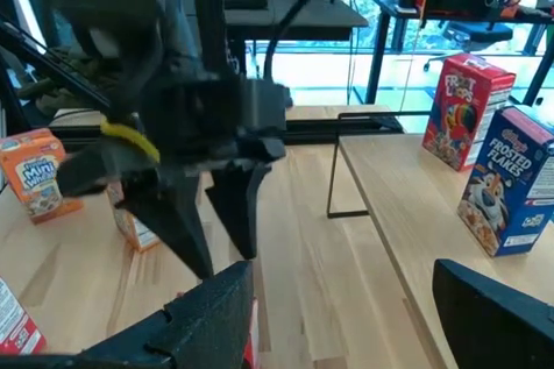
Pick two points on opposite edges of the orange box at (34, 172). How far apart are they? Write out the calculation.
Physical size ≈ 12.8 cm
Edges: (22, 134), (50, 217)
Size in the image = √((50 − 22)² + (217 − 134)²) = 88 px
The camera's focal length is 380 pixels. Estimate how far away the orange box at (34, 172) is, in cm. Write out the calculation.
Distance from the camera = focal length × physical size ÷ size in the image = 380 × 12.8 ÷ 88 = 55.3 cm
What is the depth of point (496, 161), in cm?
34.7
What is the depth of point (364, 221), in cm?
62.1
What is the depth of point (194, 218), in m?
0.258
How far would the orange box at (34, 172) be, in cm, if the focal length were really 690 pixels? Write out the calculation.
Distance from the camera = focal length × physical size ÷ size in the image = 690 × 12.8 ÷ 88 = 100.4 cm
